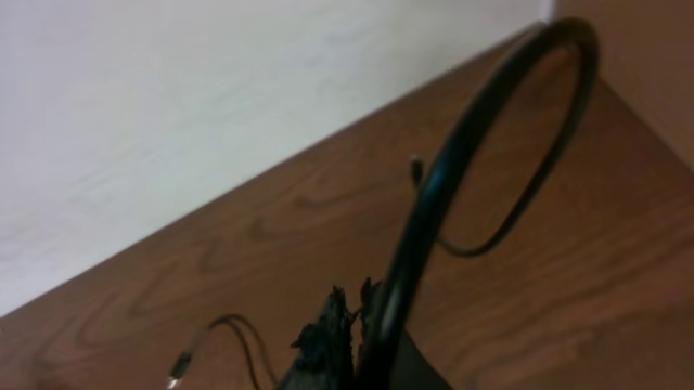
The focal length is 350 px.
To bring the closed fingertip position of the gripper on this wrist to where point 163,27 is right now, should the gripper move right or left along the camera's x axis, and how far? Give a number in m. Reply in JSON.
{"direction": "left", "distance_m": 0.154}

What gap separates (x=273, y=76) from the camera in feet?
1.253

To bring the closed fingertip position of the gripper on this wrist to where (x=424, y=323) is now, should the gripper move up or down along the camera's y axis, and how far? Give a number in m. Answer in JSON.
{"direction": "down", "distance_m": 0.106}

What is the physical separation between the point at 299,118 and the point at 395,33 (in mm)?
154

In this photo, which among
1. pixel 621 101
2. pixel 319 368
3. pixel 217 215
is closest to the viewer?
pixel 319 368

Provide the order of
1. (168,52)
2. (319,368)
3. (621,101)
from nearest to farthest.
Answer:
(319,368), (168,52), (621,101)

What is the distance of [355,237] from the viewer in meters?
0.443

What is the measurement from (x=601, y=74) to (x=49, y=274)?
0.830 m

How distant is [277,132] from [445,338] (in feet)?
1.037

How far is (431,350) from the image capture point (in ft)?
1.207

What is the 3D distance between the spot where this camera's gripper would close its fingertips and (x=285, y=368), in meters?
0.370

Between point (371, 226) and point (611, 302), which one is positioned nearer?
point (611, 302)

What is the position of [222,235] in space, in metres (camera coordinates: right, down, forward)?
(-0.177, 0.062, 0.514)

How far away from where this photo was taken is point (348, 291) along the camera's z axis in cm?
42.1

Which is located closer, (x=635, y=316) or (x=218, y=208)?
(x=635, y=316)

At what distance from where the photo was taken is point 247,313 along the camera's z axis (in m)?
0.456

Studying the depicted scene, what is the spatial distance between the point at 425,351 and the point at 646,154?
308mm

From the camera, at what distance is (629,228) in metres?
0.343

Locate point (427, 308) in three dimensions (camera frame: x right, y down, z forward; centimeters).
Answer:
(9.2, 12.6, 38.4)

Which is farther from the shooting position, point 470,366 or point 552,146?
point 552,146

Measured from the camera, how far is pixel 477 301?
14.52 inches

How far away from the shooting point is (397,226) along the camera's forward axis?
428 millimetres

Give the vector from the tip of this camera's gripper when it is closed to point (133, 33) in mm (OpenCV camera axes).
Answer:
(-176, -169, 197)

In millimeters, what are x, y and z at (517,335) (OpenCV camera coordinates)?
(172, 141, 345)

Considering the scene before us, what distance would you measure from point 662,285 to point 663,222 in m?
0.061

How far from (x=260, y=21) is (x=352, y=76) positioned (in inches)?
5.39

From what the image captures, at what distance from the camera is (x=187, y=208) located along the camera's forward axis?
53.7 centimetres
